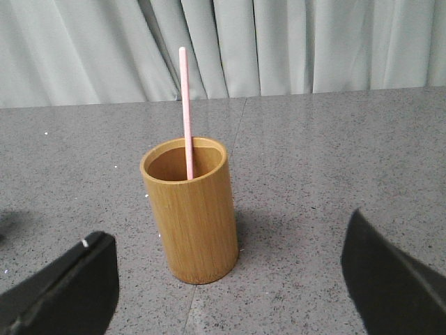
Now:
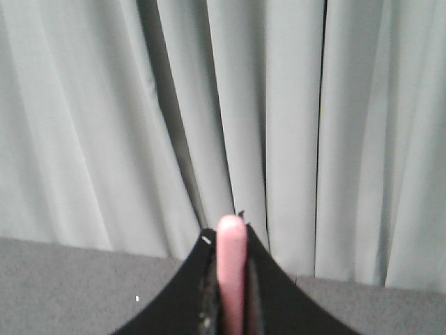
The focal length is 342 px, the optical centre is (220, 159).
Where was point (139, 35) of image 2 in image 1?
out of view
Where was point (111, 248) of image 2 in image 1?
[99, 101]
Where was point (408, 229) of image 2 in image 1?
[323, 40]
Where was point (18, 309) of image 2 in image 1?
[33, 139]
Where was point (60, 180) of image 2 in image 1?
[46, 46]
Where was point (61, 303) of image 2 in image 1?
[67, 132]
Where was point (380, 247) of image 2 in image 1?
[306, 62]
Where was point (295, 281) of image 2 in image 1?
[245, 100]
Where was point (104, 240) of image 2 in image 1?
[93, 95]
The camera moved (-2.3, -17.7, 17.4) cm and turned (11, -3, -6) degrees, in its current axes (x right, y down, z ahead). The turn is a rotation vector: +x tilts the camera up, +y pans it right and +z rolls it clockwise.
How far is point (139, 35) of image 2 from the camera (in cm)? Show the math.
Match in image 1: out of view, so can't triangulate
Depth: about 47.7 cm
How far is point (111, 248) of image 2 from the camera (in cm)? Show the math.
Match in image 1: (99, 101)
Lens distortion: small
Without the rotation = (99, 101) rotated by (-11, 3, 6) degrees = (124, 157)
Shift in y = 157 - 248 = -91 px
Pixels from centre = 157 - 159 = -2 px
Depth = (focal length * move down - pixels from centre * move ahead) / shift = (342 * (-17.7) - (-2) * 17.4) / (-91) = (-6053.4 - (-34.8)) / (-91) = -6018.6 / (-91) = 66.1 cm
